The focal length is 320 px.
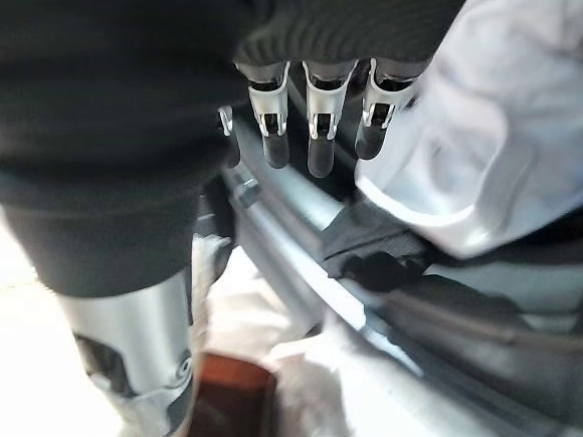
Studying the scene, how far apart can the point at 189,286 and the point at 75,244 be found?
31mm

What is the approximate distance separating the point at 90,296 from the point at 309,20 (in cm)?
7.2

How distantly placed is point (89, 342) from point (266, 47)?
0.078 m

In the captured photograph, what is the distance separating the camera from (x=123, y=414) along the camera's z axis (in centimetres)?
8.5

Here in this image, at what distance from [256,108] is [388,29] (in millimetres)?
81

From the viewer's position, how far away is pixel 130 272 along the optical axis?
2.62 inches

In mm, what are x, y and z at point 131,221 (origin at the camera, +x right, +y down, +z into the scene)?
(-31, 1, 60)

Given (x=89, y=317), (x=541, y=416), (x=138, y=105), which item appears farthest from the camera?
(x=541, y=416)

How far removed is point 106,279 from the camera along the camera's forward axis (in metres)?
0.066

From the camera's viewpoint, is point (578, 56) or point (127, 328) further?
point (578, 56)

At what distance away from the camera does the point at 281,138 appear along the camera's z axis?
164 millimetres

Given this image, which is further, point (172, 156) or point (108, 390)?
point (108, 390)

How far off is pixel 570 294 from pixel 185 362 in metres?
0.184

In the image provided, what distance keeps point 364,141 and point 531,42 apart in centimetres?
11.3

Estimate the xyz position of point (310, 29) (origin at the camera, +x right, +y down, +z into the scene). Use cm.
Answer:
(0.3, -3.6, 6.4)

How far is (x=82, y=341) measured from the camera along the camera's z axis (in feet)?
0.244

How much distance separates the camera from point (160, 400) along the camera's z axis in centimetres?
8.6

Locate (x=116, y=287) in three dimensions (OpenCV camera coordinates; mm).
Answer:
(-39, 15, 68)

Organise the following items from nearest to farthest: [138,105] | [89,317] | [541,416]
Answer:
[138,105]
[89,317]
[541,416]

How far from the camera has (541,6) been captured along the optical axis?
0.179 metres

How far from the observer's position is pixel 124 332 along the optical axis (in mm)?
73

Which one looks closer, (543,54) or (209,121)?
(209,121)

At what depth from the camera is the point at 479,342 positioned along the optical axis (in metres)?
0.181
